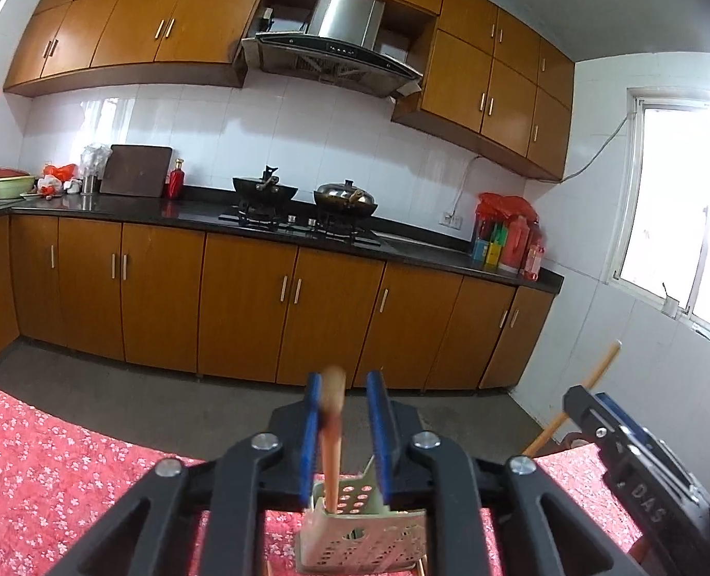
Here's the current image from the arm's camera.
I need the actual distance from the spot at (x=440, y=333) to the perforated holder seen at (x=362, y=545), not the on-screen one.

approx 138cm

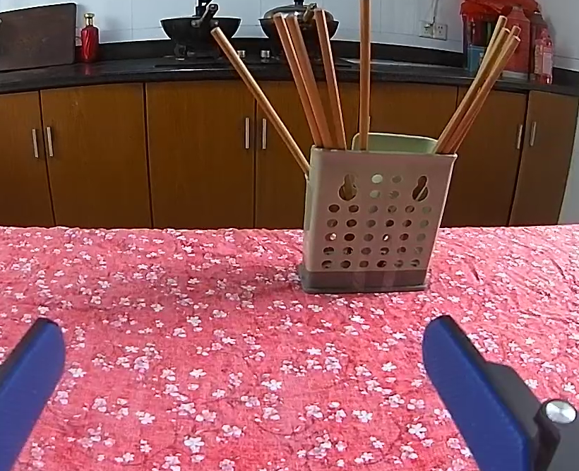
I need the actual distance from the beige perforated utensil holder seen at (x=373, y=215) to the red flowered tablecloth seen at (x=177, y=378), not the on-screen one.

approx 21cm

